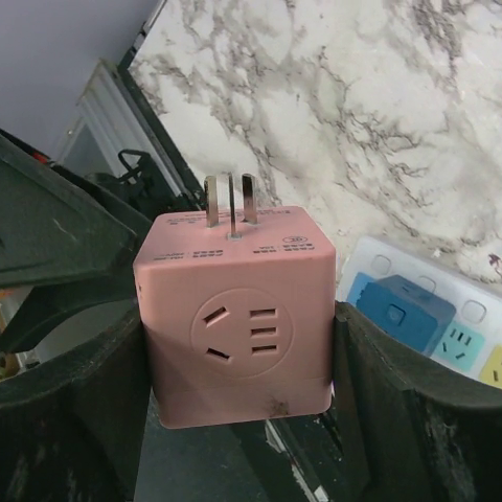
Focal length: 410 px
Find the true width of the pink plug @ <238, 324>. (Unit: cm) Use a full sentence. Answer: Side to side, the width of the pink plug @ <238, 324> is about 5.7 cm.
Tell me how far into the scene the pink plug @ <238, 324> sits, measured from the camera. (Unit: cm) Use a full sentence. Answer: From the viewpoint of this photo, the pink plug @ <238, 324> is 12.1 cm away.
